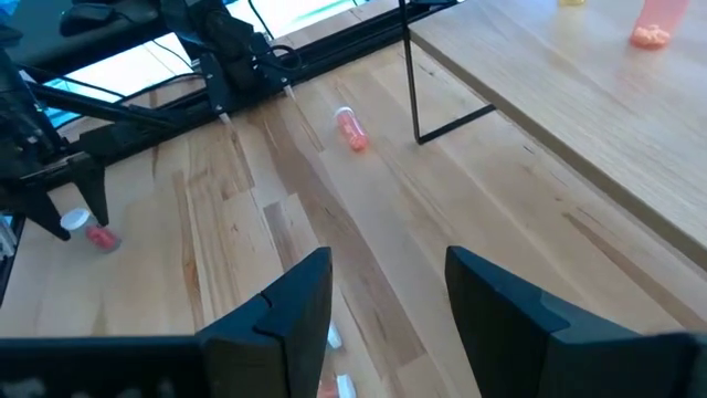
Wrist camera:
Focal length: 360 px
How far in the gripper's pointing direction does the pink bottle located at (349,126) lie beyond the fingertips?
approximately 0.369 metres
Looking at this frame, how far are the fingertips from the white cap located at (74,219)?
approximately 0.432 metres
How far is the pink bottle located at (349,126) displaced sideways from the gripper fingers?
0.026 metres left
